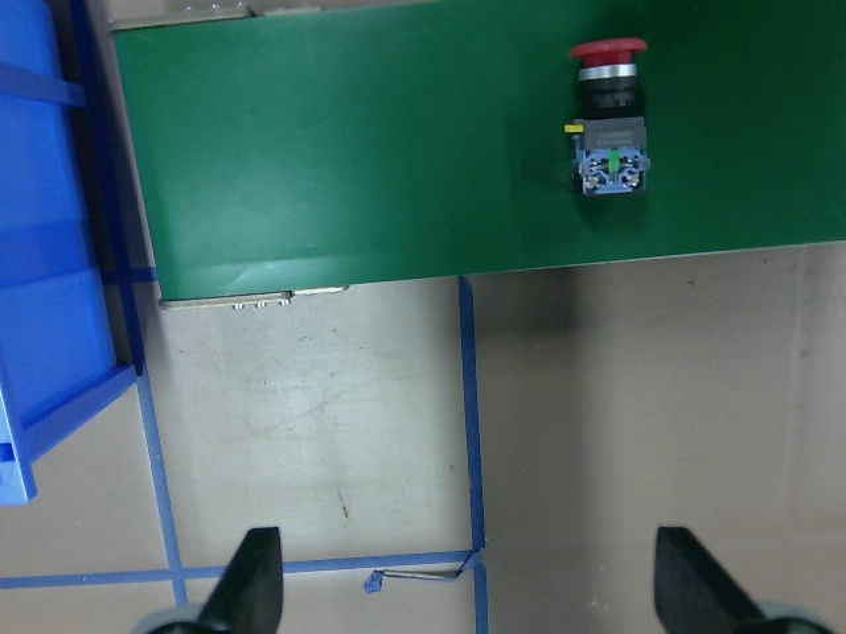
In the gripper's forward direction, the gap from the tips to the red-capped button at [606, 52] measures 19 centimetres.
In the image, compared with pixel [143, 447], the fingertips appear lower.
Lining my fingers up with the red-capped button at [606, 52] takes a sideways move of 8 centimetres right.
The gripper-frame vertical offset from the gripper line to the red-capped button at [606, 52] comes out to 18 centimetres up.
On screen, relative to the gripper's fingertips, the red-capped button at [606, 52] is higher.
